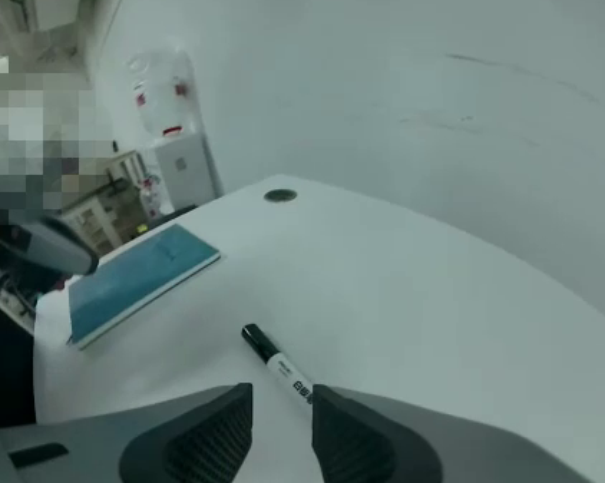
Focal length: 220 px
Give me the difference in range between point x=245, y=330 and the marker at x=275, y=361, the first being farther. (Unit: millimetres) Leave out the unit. 25
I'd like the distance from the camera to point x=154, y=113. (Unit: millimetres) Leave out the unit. 905
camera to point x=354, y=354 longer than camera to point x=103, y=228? No.
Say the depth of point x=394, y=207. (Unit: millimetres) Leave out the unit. 396
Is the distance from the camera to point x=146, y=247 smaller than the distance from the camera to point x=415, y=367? No.
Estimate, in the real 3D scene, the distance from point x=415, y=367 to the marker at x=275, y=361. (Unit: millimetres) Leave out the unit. 118
